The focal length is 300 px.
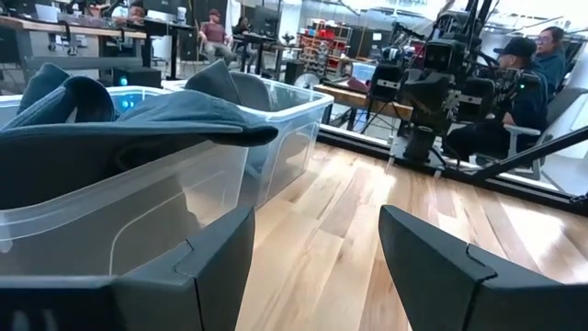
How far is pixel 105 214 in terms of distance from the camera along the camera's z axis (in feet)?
0.59

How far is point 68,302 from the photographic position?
1.35 inches

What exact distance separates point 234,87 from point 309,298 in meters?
0.34

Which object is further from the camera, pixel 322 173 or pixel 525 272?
pixel 322 173

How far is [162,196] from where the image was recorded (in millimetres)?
225

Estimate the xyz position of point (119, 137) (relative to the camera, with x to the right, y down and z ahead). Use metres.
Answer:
(-0.095, -0.017, 0.160)

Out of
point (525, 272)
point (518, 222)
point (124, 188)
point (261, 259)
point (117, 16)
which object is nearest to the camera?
point (525, 272)

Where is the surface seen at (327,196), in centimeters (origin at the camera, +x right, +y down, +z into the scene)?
(5.7, 5.0, 53.8)

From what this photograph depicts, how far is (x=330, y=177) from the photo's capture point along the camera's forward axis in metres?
0.61

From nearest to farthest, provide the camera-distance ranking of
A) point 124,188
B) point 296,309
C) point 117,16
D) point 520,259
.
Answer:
point 124,188 < point 296,309 < point 520,259 < point 117,16

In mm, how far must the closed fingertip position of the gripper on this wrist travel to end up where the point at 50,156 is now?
134

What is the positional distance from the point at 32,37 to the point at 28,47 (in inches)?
6.19

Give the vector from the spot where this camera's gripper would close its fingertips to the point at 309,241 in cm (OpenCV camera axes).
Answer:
(0.8, 8.0, 29.5)

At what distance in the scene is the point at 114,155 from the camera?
174mm

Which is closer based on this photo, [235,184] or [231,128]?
[231,128]

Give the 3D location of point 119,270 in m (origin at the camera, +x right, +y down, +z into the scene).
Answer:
(-0.128, 0.075, 0.215)

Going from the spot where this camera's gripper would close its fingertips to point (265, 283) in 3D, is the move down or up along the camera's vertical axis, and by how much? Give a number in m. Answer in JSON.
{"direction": "down", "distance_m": 0.104}

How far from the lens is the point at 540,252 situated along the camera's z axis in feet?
1.53

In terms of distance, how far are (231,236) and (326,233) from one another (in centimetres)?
36.5

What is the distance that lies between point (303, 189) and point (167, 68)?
4.72m

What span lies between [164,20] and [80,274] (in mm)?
4635

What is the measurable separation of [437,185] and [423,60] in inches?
11.91

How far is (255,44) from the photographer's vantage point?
4839 mm

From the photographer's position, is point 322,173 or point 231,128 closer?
point 231,128

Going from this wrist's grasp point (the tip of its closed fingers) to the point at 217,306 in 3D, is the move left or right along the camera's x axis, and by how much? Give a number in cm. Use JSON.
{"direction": "left", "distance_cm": 2.8}

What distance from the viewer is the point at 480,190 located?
2.228 ft

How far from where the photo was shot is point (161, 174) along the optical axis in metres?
0.20
